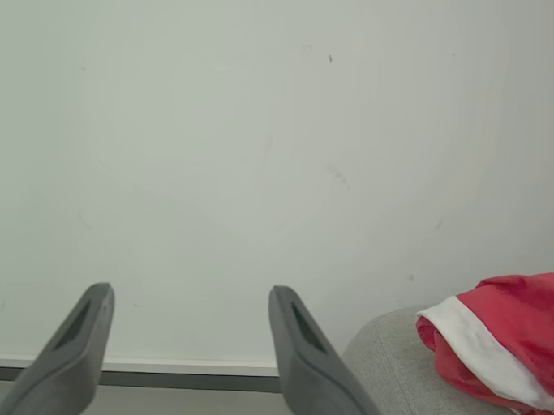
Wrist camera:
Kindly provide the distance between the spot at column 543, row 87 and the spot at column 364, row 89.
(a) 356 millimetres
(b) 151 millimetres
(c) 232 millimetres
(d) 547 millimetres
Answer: c
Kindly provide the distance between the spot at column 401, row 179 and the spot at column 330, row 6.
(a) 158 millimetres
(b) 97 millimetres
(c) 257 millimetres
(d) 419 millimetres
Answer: c
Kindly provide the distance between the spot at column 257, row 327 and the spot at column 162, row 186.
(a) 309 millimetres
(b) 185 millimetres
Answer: a
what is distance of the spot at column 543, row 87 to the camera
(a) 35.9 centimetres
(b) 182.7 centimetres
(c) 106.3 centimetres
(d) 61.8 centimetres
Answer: d
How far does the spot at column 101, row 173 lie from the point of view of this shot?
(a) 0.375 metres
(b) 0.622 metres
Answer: b
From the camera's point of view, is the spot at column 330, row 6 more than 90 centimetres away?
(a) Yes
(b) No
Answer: b
